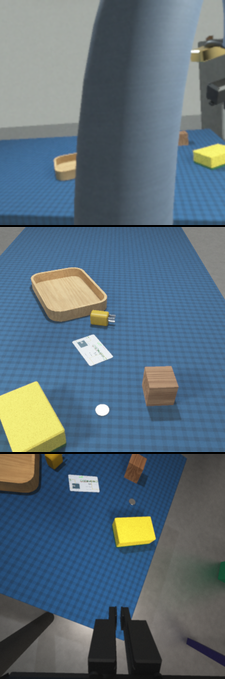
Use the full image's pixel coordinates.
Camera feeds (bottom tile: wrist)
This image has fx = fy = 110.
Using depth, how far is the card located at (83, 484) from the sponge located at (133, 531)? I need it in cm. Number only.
21.2
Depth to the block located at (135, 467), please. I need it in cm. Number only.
33.7
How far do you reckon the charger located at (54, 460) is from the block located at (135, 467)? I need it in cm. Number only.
22.9
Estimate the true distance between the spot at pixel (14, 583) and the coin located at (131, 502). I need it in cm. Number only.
39.4
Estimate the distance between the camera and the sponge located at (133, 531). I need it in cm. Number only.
30.1
